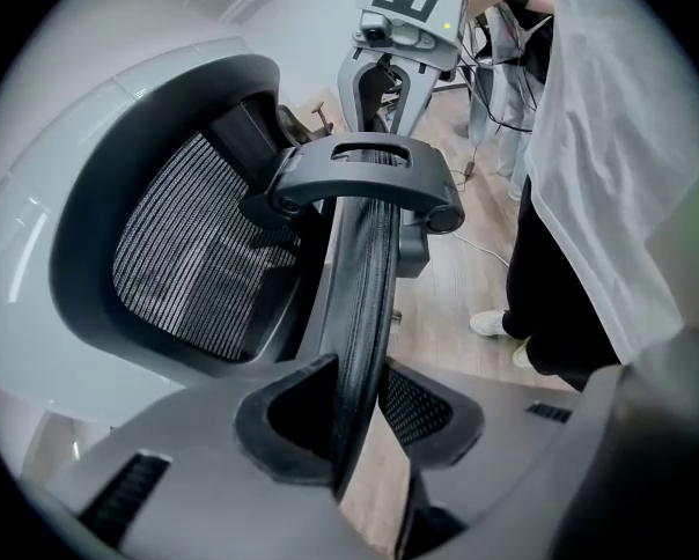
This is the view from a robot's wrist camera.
Taking depth into account, the surface at (x=441, y=360) and the black bracket seen at (x=363, y=176) are 84.0 cm apart.
The distance between the camera and the black bracket seen at (x=363, y=176) comes out to 9.6 cm.
Seen from the camera, the surface at (x=449, y=142) lies at a depth of 119.7 cm.
